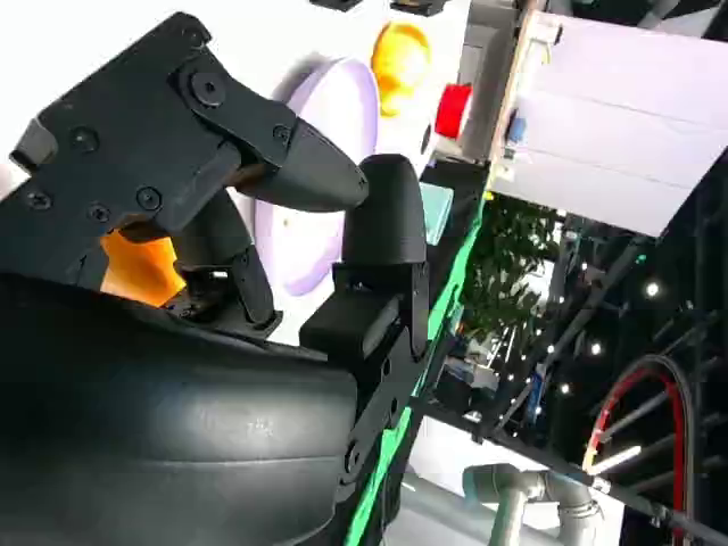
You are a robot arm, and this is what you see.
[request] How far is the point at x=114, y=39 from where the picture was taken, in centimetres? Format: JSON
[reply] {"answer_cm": 17.5}
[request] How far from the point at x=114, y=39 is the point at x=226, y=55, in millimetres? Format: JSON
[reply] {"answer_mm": 69}
